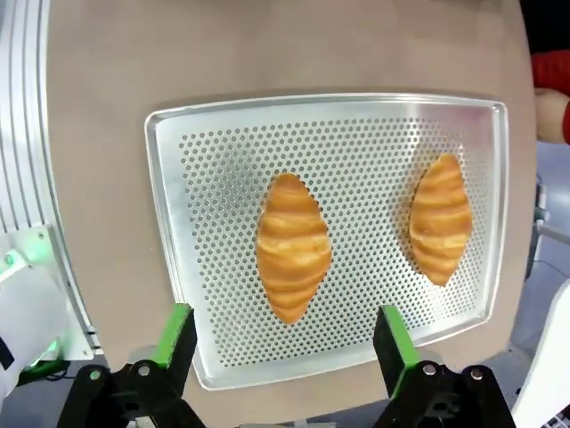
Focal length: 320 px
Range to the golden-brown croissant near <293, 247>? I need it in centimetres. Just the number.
27.4
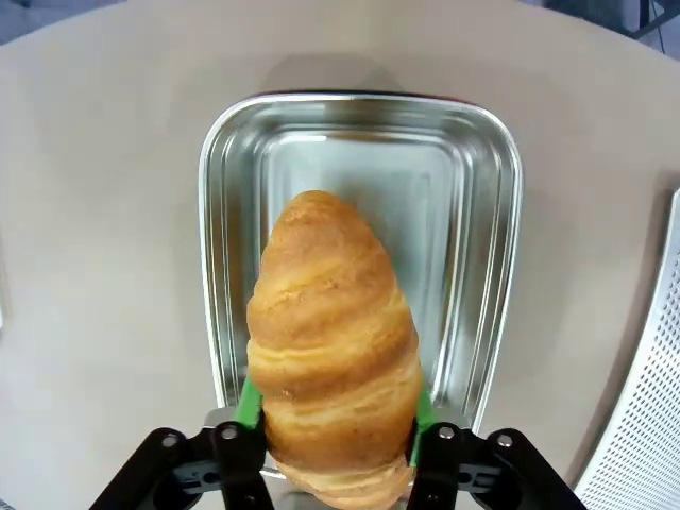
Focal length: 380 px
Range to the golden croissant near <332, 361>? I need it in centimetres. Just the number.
10.0
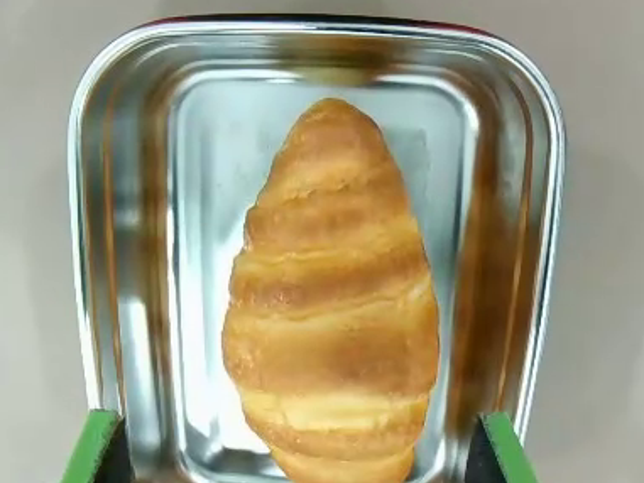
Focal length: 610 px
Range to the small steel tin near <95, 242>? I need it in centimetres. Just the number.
16.5
